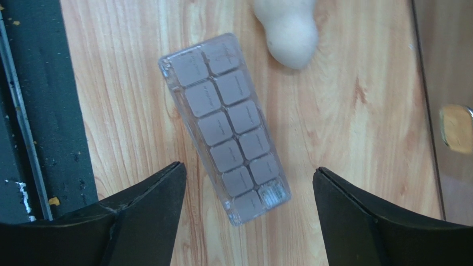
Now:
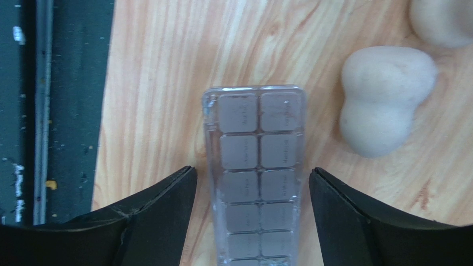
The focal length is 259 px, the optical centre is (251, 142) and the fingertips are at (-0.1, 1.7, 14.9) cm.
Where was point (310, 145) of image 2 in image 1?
[257, 79]
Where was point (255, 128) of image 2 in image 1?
[208, 74]
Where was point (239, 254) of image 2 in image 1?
[238, 190]
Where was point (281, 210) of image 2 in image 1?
[255, 137]
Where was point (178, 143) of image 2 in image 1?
[153, 115]
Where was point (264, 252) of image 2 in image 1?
[257, 180]
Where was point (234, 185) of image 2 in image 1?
[209, 128]
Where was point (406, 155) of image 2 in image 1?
[331, 63]
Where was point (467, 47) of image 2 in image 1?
out of view
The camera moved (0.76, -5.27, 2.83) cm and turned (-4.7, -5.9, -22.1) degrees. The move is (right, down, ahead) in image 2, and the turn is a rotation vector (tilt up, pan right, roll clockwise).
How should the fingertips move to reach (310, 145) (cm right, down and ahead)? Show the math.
Match in image 1: (257, 79)
Lens distortion: small
Corrected for the turn = (257, 79) rotated by (4.7, 5.9, 22.1) degrees = (312, 68)
Parallax in y = 68 - 145 = -77 px
Pixels from centre = 68 - 142 = -74 px
Depth = (focal length × move down - pixels from centre × move ahead) / parallax = (259 × (-5.27) - (-74) × 2.83) / (-77) = (-1364.93 - (-209.42)) / (-77) = -1155.51 / (-77) = 15.0 cm
Right of the camera = (x - centre x) × depth / focal length = (310 - 251) × 15.0 / 259 = 3.4 cm
Down from the camera = (y - centre y) × depth / focal length = (145 - 142) × 15.0 / 259 = 0.2 cm
Offset = (right, down, depth) - fingertips = (3.4, 0.2, 15.0) - (-0.1, 1.7, 14.9) = (3.5, -1.5, 0.1) cm
Between the fingers? maybe
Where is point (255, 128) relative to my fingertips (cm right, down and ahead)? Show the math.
Match in image 1: (208, 74)
Lens distortion: small
Corrected for the turn = (208, 74) rotated by (4.7, 5.9, 22.1) degrees = (267, 45)
Parallax in y = 45 - 128 = -83 px
Pixels from centre = 45 - 142 = -97 px
Depth = (focal length × move down - pixels from centre × move ahead) / parallax = (259 × (-5.27) - (-97) × 2.83) / (-83) = (-1364.93 - (-274.51)) / (-83) = -1090.42 / (-83) = 13.1 cm
Right of the camera = (x - centre x) × depth / focal length = (255 - 251) × 13.1 / 259 = 0.2 cm
Down from the camera = (y - centre y) × depth / focal length = (128 - 142) × 13.1 / 259 = -0.7 cm
Offset = (right, down, depth) - fingertips = (0.2, -0.7, 13.1) - (-0.1, 1.7, 14.9) = (0.3, -2.4, -1.8) cm
Between the fingers? no
